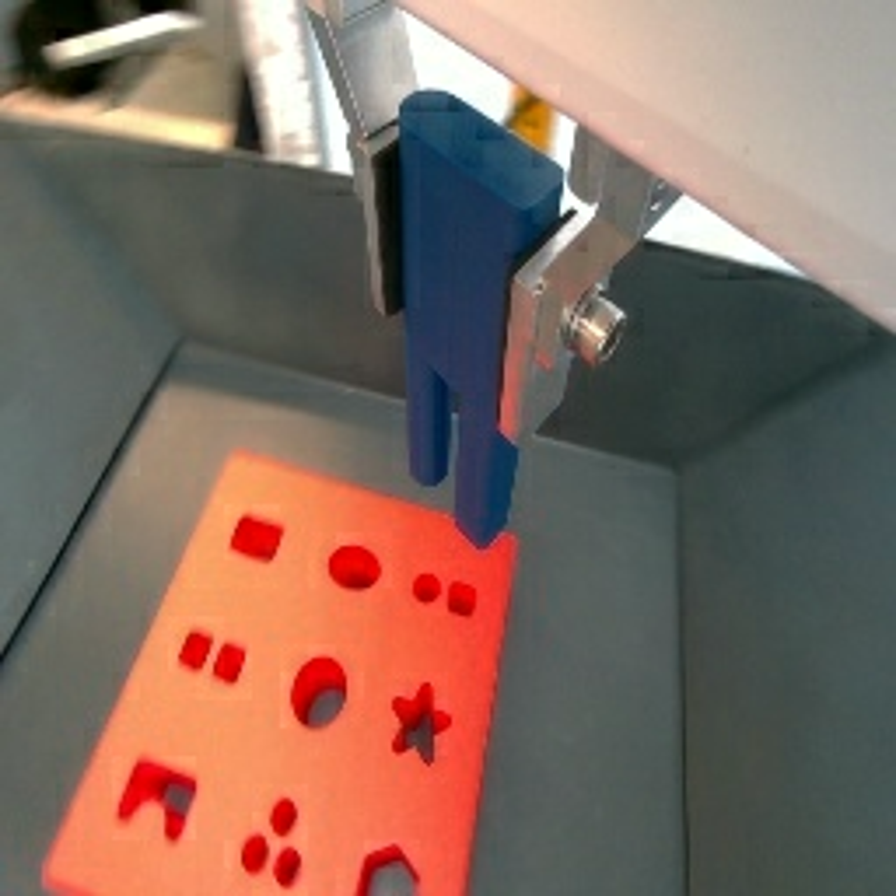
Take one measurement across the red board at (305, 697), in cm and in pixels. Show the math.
True size ≈ 23.1 cm
Edges: (132, 672), (488, 725)
Size in pixels = sqrt((488 - 132)^2 + (725 - 672)^2) = 360 px
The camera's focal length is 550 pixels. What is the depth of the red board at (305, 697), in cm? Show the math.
Distance from the camera = focal length * true size / size in pixels = 550 * 23.1 / 360 = 35.3 cm
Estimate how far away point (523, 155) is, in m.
0.115
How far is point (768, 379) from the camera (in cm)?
42.1
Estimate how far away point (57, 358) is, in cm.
46.6
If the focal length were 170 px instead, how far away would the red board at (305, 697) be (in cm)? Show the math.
Distance from the camera = focal length * true size / size in pixels = 170 * 23.1 / 360 = 10.9 cm
